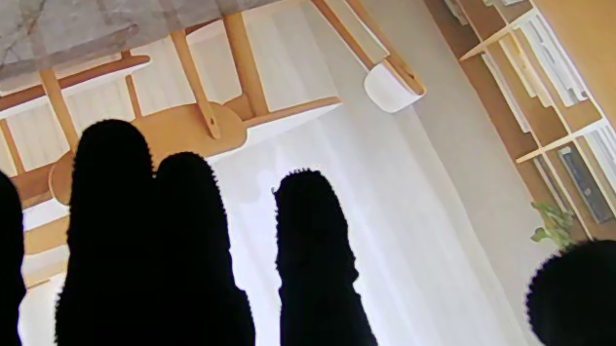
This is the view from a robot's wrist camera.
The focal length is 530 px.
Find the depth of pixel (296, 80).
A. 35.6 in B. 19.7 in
B. 19.7 in

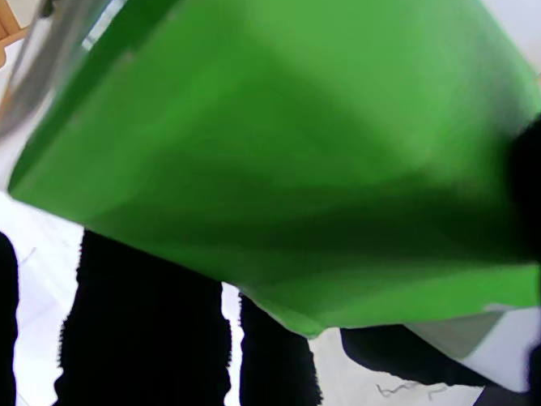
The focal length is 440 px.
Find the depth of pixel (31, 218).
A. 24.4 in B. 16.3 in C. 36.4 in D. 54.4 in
B. 16.3 in

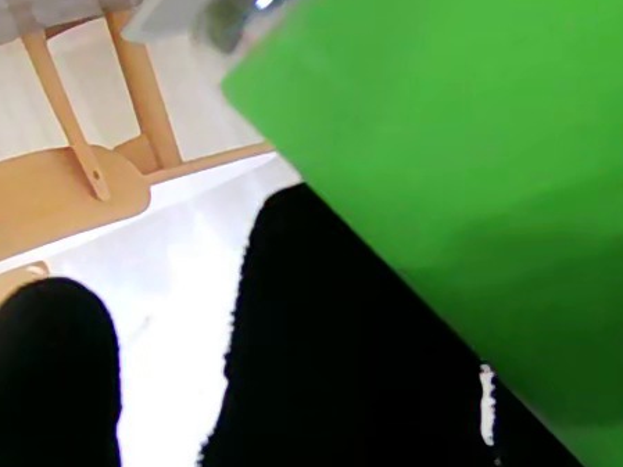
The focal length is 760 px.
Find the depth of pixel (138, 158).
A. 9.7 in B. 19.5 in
B. 19.5 in

